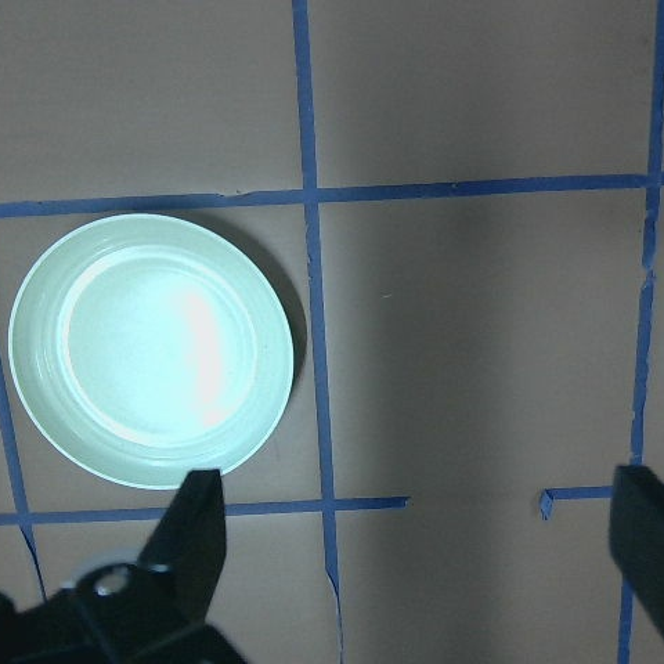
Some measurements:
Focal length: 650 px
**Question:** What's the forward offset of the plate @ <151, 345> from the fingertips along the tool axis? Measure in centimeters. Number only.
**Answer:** 30.7

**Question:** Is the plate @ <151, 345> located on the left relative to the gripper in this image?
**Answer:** yes

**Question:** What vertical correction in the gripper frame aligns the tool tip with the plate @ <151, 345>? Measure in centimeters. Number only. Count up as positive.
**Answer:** -3.8

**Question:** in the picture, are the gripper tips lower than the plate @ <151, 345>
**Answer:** yes

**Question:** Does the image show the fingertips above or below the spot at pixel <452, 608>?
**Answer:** above

